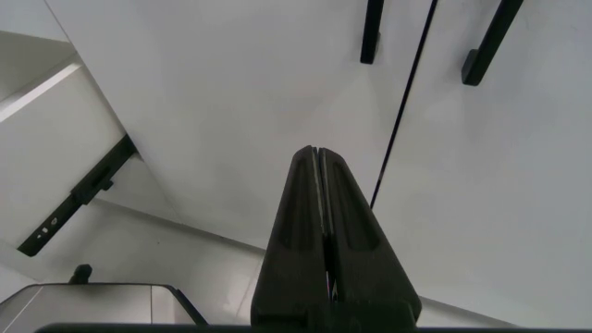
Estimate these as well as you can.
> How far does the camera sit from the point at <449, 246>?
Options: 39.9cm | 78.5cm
39.9cm
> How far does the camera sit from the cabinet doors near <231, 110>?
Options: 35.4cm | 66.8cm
35.4cm
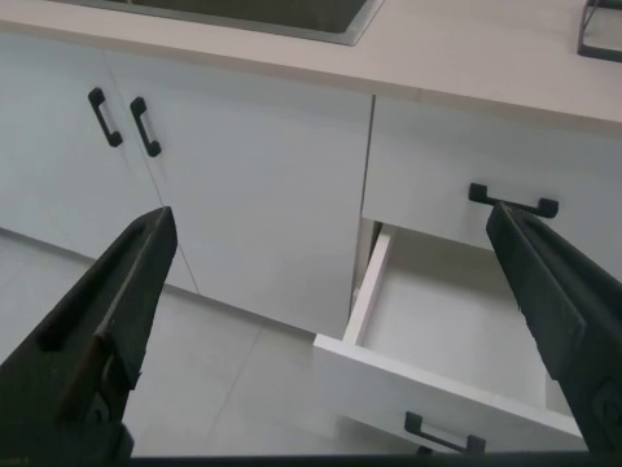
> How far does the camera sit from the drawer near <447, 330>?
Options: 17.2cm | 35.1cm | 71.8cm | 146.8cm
71.8cm
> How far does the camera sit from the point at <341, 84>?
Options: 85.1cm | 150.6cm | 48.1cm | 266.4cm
48.1cm
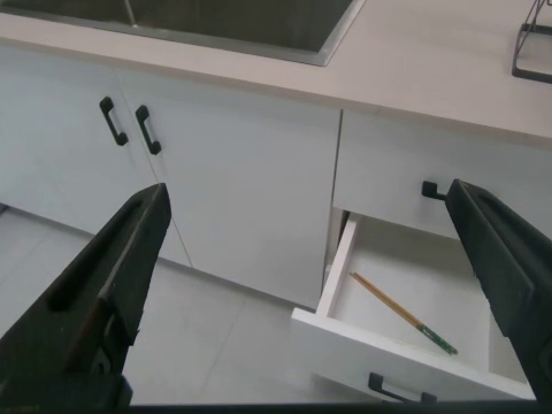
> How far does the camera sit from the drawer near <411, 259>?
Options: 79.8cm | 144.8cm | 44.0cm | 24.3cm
79.8cm
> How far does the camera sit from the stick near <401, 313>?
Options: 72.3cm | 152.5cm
72.3cm
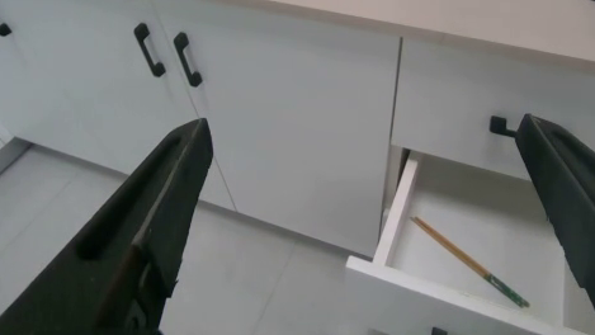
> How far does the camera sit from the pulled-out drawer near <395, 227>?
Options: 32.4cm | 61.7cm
61.7cm
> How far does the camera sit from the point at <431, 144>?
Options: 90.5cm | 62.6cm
62.6cm
